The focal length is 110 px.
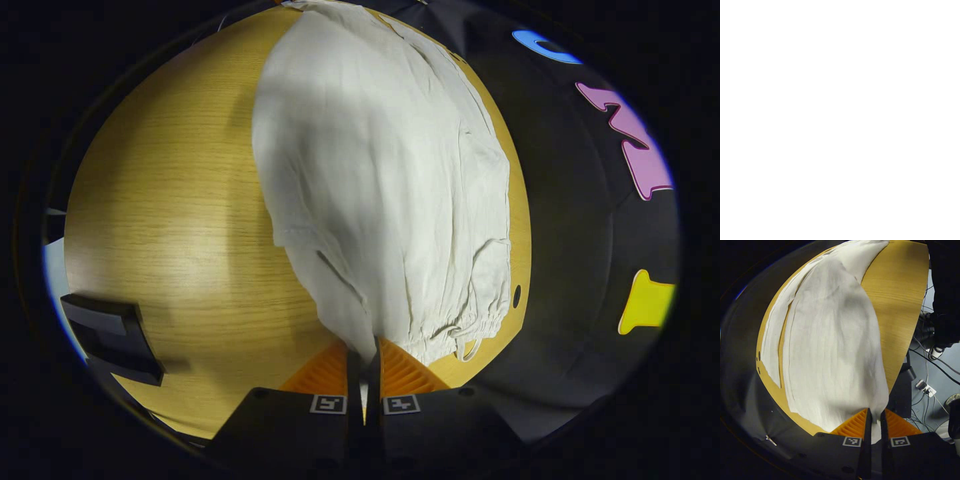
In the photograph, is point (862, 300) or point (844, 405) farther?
point (844, 405)

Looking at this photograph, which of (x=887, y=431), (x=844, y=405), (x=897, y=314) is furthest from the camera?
(x=844, y=405)

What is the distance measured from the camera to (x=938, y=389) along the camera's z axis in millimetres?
482

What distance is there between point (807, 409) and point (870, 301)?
0.798ft

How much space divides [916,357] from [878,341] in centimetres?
65.2

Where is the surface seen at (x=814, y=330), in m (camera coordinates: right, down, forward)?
(-0.044, -0.053, 0.168)

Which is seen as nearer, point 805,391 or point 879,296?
point 879,296

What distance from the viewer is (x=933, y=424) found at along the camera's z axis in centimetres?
47.3

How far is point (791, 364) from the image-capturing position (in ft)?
0.69

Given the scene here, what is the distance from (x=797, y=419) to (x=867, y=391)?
28.5 centimetres

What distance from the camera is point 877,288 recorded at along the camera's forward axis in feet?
0.36

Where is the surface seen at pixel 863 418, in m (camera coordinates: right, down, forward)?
(0.022, 0.079, 0.108)

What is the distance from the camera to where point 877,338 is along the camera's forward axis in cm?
11.3

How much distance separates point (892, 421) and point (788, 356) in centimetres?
22.6

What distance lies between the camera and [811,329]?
0.17 meters

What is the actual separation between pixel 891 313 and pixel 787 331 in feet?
0.72

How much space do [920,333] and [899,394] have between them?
543mm

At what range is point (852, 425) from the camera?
0.319ft

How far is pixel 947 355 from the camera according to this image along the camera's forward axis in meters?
0.45

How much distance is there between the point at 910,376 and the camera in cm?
30.3

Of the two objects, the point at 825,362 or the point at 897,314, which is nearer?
the point at 897,314

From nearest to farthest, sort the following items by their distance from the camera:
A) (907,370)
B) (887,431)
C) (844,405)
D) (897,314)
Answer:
(887,431) < (897,314) < (844,405) < (907,370)

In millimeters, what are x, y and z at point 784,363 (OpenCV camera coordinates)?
(-134, 9, 228)
